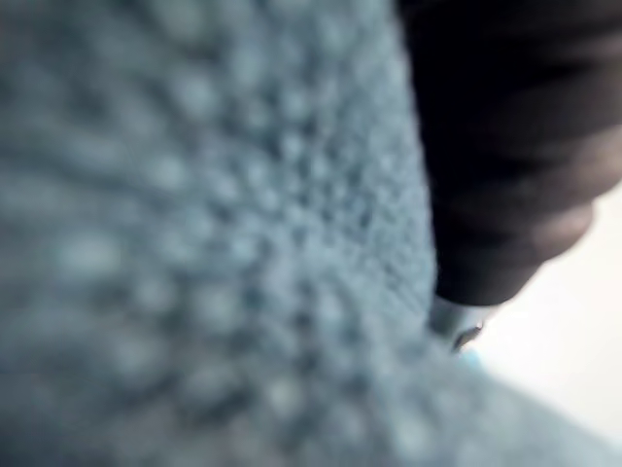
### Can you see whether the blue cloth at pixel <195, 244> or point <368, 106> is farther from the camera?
Point <368, 106>

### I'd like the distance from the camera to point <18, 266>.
Approx. 3.3 cm

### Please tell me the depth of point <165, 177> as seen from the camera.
Approx. 4.1 cm

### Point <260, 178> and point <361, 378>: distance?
Approx. 3.5 cm

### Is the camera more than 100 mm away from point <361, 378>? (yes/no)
No

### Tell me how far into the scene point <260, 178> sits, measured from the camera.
Approx. 4.9 cm

